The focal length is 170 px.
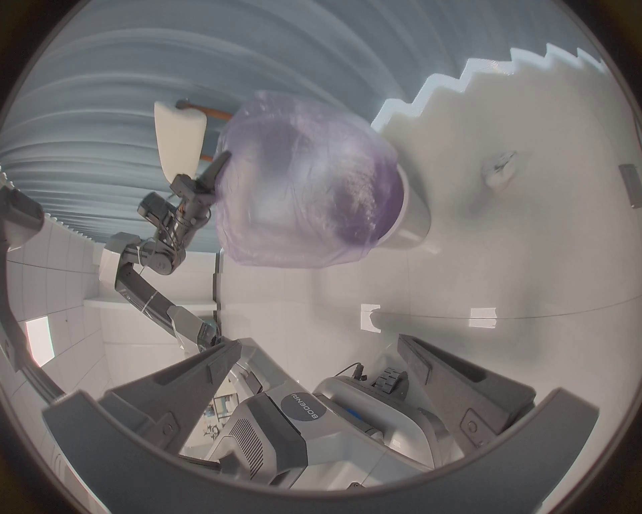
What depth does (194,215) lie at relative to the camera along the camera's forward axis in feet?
0.903

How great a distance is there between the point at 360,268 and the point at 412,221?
34.9 centimetres

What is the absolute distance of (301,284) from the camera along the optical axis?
0.989 metres

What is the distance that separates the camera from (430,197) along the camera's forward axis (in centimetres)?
47.7

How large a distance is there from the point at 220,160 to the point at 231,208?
9.2 centimetres

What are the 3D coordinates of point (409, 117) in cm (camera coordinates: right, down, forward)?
(35.0, -55.0, 52.7)

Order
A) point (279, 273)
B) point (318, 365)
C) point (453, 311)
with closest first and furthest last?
point (453, 311) < point (318, 365) < point (279, 273)

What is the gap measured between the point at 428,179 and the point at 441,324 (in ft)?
1.466

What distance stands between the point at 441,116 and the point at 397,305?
67.9cm

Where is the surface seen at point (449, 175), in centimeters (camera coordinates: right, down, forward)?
(39.6, -25.2, 42.7)

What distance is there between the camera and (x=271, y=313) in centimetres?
125.8

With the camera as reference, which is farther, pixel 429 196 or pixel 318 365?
pixel 318 365

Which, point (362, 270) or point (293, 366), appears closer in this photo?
point (362, 270)

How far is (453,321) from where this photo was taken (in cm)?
39.1

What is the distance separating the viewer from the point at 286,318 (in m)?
1.089

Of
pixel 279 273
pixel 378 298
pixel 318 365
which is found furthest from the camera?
pixel 279 273

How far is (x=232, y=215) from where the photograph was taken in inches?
10.91

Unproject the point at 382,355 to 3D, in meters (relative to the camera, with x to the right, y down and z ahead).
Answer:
(0.219, 0.346, 0.547)

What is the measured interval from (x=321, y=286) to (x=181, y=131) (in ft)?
2.718

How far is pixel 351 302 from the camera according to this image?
69.0 cm

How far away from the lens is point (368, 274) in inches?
25.25

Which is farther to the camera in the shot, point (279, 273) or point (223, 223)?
point (279, 273)

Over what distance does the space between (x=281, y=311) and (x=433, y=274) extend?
972 mm
